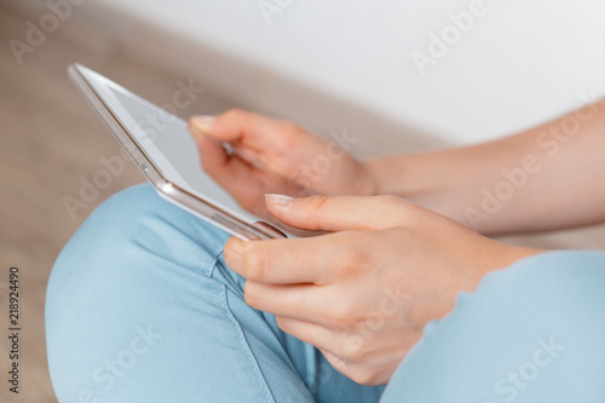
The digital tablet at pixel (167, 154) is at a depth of 67 cm.
